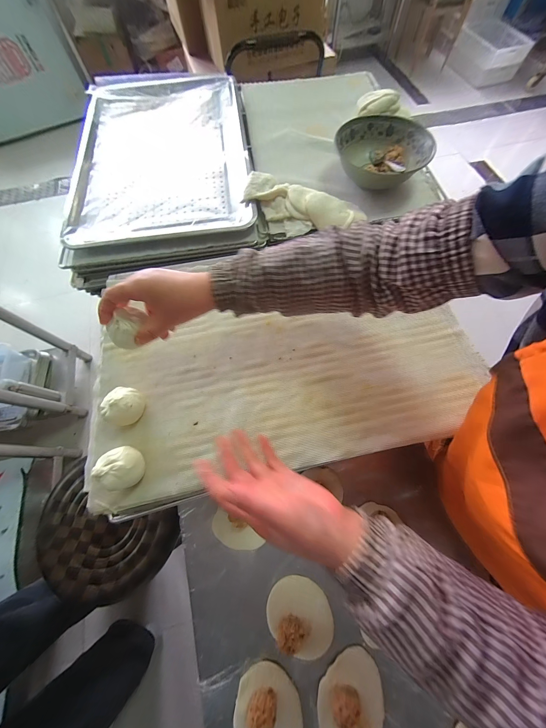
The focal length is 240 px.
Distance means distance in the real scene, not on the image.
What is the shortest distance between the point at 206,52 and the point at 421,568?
7.122 ft

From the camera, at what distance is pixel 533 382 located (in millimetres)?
178

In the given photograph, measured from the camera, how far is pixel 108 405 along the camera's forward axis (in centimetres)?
32.2

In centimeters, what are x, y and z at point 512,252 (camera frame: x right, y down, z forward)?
(18.4, -8.5, 18.3)

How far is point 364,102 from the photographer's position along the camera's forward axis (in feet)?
1.85

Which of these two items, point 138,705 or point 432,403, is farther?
point 138,705

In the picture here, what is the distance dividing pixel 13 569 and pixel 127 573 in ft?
2.81

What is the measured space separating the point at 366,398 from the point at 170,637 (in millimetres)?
1278

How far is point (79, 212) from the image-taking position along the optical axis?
1.662 ft

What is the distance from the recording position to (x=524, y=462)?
0.614 feet

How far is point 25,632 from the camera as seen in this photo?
1.861 feet

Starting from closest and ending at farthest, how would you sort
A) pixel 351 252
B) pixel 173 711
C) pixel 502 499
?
pixel 502 499
pixel 351 252
pixel 173 711

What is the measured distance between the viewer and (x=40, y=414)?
1.22 m

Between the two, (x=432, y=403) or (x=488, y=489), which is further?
(x=432, y=403)

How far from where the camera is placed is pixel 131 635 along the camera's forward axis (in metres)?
0.89

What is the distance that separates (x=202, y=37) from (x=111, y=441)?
1.95 meters

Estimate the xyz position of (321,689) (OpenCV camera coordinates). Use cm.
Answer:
(7.0, 47.0, 34.6)

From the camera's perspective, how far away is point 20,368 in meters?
1.25

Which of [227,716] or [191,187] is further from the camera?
[191,187]

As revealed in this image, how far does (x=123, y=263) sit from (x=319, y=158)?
50.5 cm

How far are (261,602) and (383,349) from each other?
1.531 feet

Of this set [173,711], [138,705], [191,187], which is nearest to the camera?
[191,187]

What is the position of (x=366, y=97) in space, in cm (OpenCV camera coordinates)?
(21.8, -62.0, 55.7)
